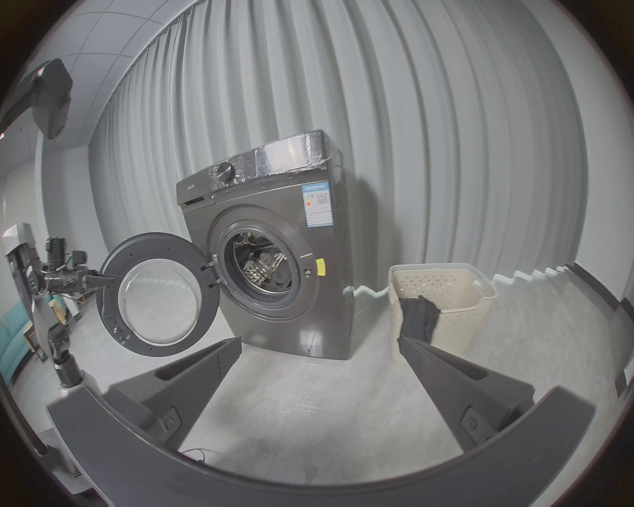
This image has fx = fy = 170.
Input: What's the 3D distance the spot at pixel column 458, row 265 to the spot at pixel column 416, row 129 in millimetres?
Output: 690 mm
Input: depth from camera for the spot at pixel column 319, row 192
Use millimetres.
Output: 414 mm
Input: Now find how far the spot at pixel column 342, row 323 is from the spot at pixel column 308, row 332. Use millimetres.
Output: 153 mm
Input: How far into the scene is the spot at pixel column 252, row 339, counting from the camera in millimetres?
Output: 769 mm
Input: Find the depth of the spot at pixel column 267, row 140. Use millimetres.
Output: 864 mm
